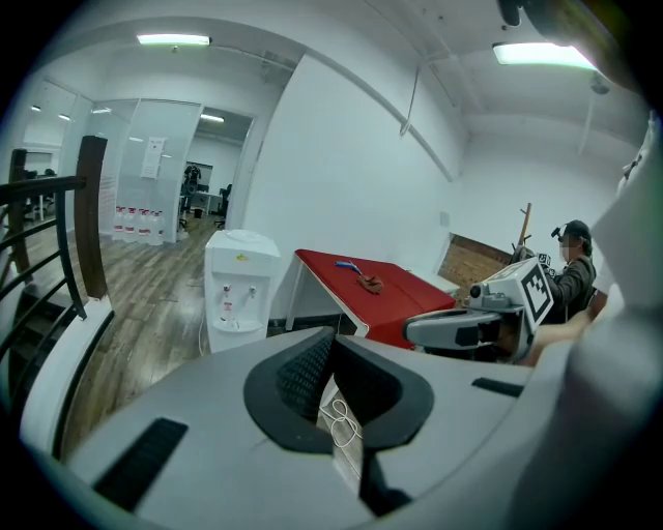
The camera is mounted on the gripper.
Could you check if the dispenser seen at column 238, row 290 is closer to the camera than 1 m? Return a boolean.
True
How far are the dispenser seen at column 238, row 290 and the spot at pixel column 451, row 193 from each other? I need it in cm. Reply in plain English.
From the dispenser seen at column 238, row 290 to the spot at pixel column 451, row 193 it is 262.7 cm.
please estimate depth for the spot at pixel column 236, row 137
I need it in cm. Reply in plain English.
In camera coordinates, the spot at pixel column 236, row 137 has a depth of 365.4 cm.
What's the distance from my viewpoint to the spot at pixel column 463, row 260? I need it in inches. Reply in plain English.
From where the picture was taken, the spot at pixel column 463, row 260 is about 74.4 in away.
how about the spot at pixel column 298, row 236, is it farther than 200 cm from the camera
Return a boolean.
False
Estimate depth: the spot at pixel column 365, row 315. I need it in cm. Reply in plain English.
From the lens, the spot at pixel column 365, row 315 is about 57.9 cm away.
